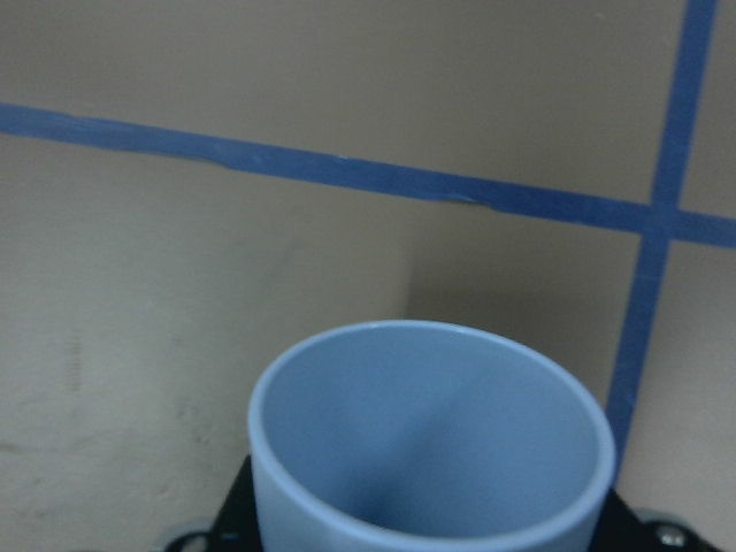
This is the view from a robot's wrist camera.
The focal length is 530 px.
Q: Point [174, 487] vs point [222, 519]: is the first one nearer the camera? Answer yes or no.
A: no
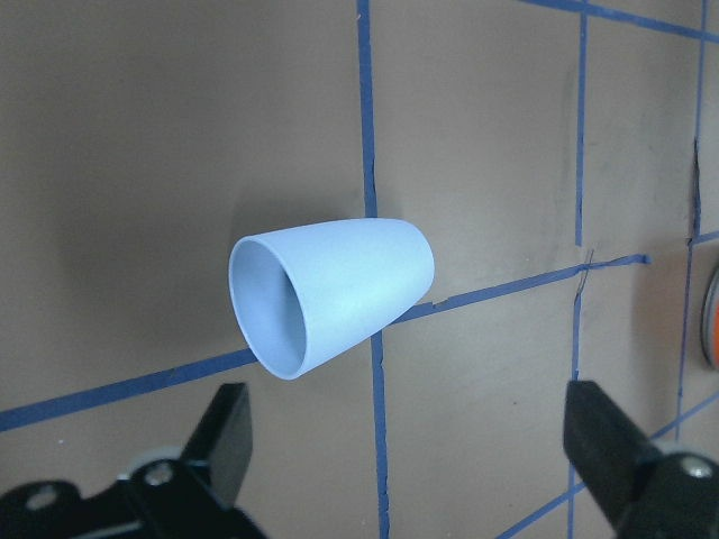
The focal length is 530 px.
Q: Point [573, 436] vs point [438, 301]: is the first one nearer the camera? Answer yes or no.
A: yes
